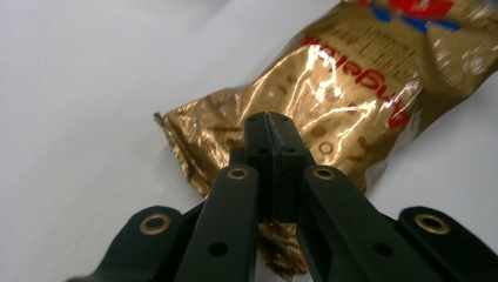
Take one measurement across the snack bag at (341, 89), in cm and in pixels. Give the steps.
True size ≈ 8.2 cm
Edge pixels: (305, 29), (386, 163)
Apparent size = sqrt((386 - 305)^2 + (163 - 29)^2) = 157 px
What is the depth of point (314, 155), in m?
0.10
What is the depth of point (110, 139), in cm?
13.2
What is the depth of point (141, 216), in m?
0.06
